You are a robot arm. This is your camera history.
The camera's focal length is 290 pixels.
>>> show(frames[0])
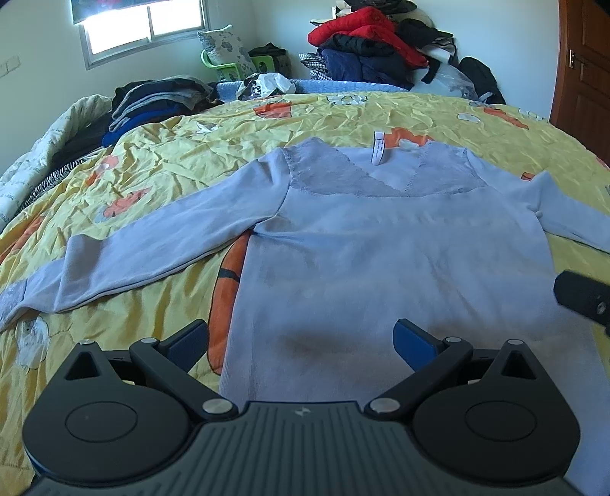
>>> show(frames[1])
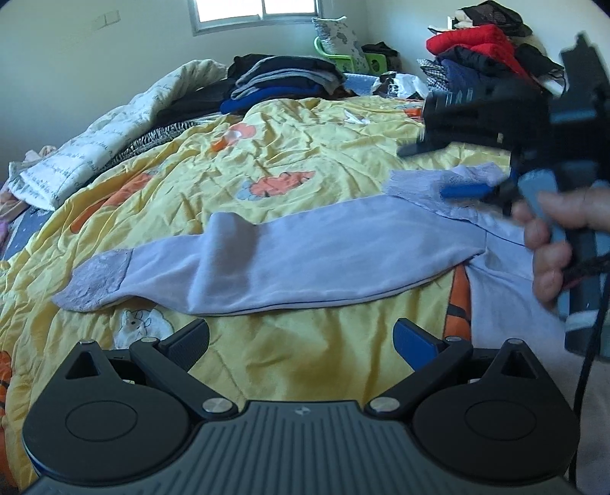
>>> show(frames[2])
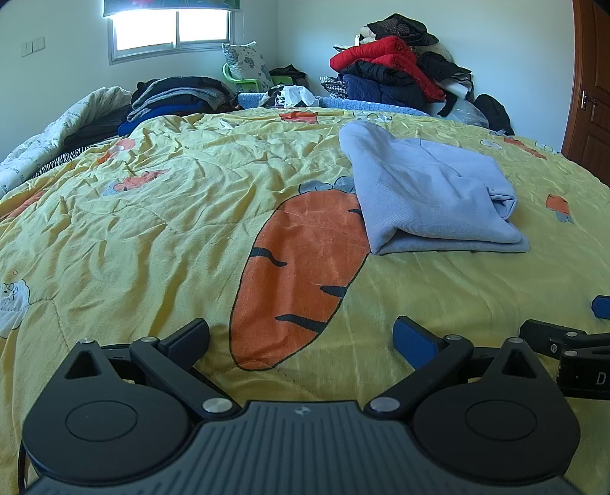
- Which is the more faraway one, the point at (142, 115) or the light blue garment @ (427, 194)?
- the point at (142, 115)
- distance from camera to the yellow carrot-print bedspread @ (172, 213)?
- around 24.9 cm
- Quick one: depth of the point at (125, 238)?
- around 21.5 cm
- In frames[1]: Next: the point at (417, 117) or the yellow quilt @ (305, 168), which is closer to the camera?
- the yellow quilt @ (305, 168)
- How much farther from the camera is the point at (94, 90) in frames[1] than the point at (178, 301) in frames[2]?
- 106.1 cm
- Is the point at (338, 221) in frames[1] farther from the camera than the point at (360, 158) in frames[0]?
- no
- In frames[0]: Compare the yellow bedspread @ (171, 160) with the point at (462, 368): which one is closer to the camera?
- the point at (462, 368)
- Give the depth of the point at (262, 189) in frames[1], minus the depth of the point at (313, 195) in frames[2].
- 4.9 cm
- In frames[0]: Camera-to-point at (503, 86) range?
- around 137.5 cm
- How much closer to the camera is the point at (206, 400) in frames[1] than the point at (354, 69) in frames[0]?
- 121.9 cm
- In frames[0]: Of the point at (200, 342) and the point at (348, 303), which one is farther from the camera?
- the point at (348, 303)
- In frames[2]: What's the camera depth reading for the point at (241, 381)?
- around 12.5 cm
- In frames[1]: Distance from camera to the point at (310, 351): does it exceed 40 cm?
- no
